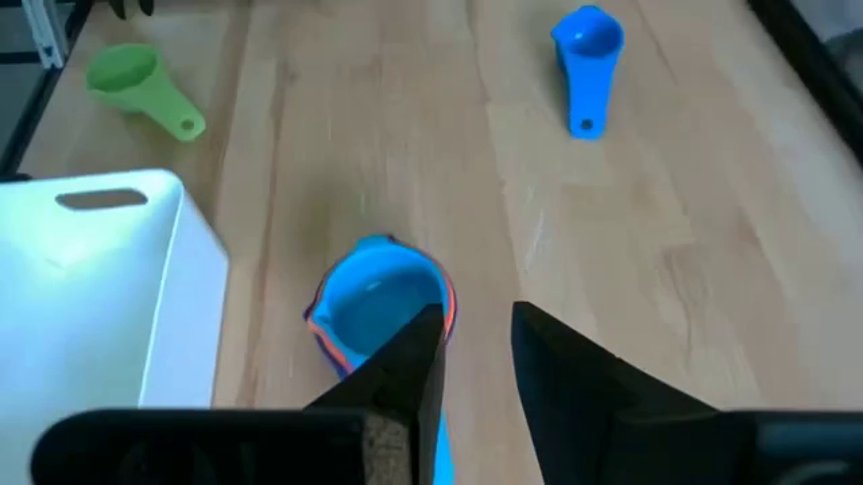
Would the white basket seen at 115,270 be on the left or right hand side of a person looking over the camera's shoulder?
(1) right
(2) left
2
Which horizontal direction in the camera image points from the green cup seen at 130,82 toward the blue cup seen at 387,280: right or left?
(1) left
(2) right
2
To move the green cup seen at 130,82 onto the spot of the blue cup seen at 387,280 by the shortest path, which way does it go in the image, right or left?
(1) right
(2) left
1
